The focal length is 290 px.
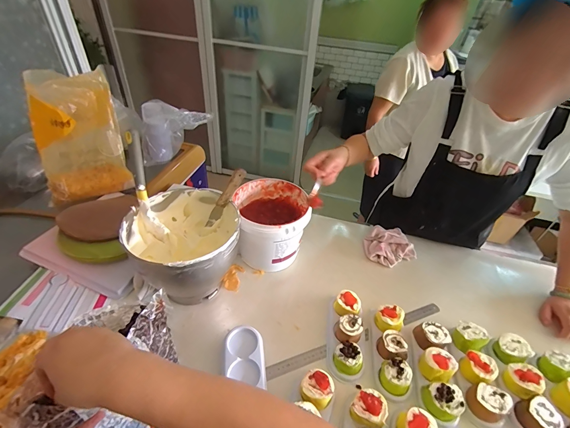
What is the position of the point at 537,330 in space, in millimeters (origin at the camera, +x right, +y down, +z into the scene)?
(651, 301, 747)

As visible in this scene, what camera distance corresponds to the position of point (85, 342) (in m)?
0.282

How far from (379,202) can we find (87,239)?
0.951 metres

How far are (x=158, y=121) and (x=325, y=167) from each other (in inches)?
29.62

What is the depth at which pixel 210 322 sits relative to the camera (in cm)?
69.2

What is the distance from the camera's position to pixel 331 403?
22.66 inches

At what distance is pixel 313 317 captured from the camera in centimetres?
72.7

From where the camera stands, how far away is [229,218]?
2.430 feet

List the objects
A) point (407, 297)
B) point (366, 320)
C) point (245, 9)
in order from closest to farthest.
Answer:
point (366, 320)
point (407, 297)
point (245, 9)

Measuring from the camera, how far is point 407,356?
2.133ft

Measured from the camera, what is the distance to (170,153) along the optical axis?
1.231 m

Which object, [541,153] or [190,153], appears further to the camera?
[190,153]

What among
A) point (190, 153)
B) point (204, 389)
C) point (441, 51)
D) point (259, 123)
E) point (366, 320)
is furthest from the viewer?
point (259, 123)

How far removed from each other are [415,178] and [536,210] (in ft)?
4.992

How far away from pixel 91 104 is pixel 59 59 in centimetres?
78.9

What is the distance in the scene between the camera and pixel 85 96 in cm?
85.2

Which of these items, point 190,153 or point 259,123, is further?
point 259,123

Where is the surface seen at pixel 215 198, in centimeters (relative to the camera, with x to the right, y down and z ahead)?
(-18.0, -4.0, 75.0)

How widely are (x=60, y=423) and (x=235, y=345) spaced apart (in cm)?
33.8

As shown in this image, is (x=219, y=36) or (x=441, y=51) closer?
(x=441, y=51)

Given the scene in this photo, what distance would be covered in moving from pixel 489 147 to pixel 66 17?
183.7 centimetres

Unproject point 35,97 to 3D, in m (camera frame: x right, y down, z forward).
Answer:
(-0.686, -0.321, 0.797)

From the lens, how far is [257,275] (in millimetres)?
811
